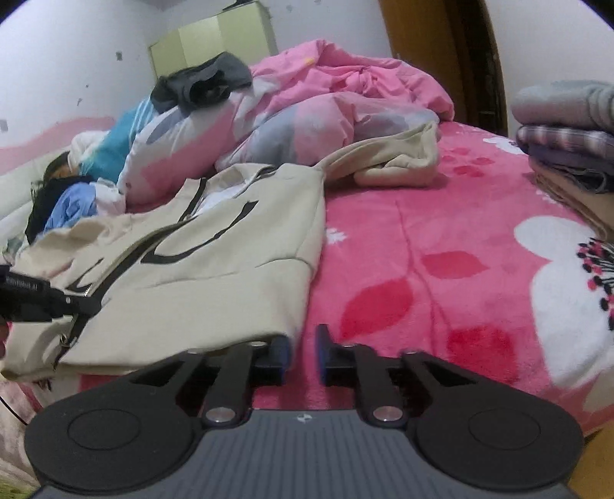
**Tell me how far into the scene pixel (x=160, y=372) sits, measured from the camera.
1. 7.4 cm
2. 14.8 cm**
1

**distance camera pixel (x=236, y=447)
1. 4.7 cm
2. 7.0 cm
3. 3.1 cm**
1

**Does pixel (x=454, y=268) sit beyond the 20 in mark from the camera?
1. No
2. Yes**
1

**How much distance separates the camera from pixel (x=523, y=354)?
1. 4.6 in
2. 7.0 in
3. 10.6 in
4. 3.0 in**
1

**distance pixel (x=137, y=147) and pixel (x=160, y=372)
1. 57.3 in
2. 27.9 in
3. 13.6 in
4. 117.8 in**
2

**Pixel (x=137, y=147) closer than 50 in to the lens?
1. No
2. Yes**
2

